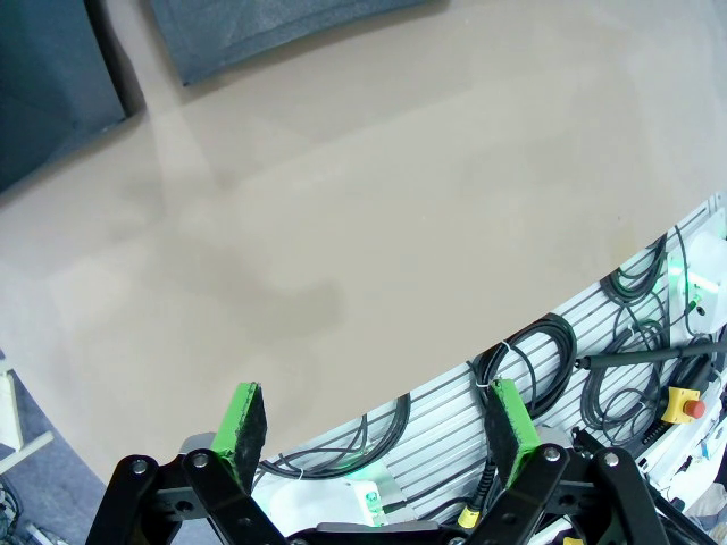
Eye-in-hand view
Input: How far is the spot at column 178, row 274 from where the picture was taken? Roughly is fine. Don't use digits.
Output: twenty-nine centimetres
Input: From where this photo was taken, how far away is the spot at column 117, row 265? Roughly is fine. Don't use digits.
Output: twenty-eight centimetres
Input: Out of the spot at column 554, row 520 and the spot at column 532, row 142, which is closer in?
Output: the spot at column 532, row 142
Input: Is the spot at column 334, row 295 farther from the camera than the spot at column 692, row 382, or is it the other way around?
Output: the spot at column 692, row 382
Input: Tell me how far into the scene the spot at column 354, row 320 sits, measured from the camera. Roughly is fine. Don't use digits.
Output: thirty-three centimetres
